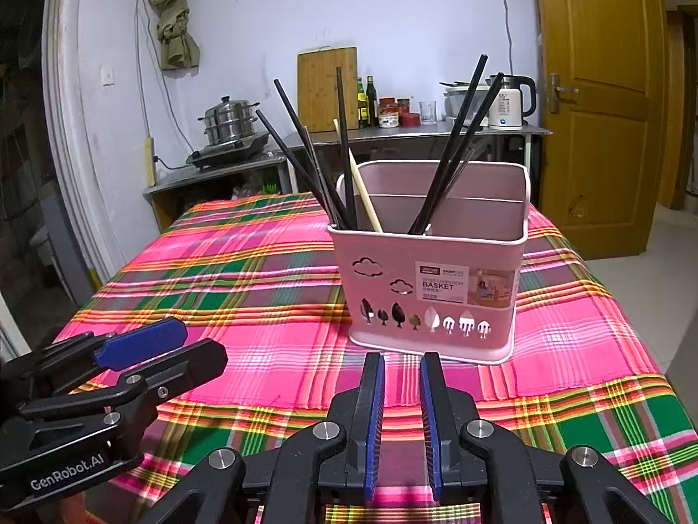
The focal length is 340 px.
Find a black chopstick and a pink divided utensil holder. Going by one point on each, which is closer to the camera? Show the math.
Black chopstick: at (350, 200), depth ≈ 27.4 cm
Pink divided utensil holder: at (443, 292), depth ≈ 24.8 cm
Comparison: 24.8 < 27.4
Answer: pink divided utensil holder
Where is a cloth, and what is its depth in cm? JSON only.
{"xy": [249, 275], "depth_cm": 41.7}
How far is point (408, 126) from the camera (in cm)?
150.7
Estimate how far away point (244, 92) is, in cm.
148.2
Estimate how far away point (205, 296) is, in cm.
38.2
